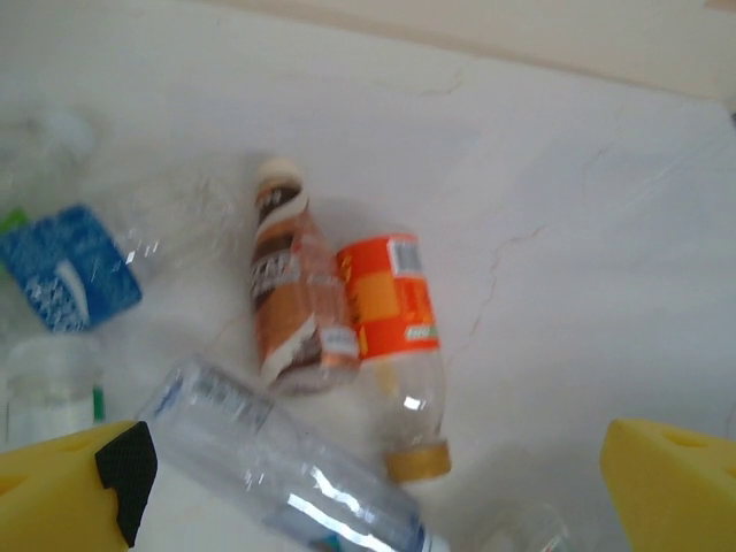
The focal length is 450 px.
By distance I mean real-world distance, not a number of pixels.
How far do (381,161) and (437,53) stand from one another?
172 millimetres

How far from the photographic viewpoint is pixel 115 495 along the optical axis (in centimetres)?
8.2

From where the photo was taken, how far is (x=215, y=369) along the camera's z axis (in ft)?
0.787

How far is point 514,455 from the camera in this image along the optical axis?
327 millimetres

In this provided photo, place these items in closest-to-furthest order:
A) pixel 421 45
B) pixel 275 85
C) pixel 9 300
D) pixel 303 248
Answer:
pixel 9 300, pixel 303 248, pixel 275 85, pixel 421 45

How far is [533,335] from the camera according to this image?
0.375m

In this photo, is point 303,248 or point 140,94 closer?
point 303,248

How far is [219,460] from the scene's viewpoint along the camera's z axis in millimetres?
232

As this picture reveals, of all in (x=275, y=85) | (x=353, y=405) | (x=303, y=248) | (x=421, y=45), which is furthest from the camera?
(x=421, y=45)

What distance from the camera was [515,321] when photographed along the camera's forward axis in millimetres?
374

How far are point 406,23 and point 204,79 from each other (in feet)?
0.716

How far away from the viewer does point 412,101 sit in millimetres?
435

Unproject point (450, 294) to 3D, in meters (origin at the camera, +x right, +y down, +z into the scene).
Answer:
(0.065, 0.016, 0.363)

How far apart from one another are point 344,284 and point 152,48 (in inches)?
10.12

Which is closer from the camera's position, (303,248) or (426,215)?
(303,248)

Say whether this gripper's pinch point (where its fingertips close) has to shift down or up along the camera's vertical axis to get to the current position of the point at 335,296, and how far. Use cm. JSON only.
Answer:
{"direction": "up", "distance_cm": 2.3}

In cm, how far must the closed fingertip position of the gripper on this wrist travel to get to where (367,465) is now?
21.4

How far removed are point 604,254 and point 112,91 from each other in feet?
1.482

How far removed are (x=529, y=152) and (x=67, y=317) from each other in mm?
424

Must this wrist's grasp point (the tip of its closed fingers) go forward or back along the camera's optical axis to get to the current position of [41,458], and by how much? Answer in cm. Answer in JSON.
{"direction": "back", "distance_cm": 1.9}

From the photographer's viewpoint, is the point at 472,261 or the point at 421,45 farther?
the point at 421,45

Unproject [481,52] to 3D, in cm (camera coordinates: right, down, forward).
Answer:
(12.6, -25.0, 50.3)

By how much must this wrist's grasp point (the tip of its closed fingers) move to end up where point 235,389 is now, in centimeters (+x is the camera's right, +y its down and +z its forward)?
(-7.1, 2.5, 14.2)

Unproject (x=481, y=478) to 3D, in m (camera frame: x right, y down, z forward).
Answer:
(0.078, 0.141, 0.311)

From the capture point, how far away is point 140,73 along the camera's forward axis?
0.347 m

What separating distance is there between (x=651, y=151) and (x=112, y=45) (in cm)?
57.7

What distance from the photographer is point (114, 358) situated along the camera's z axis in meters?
0.265
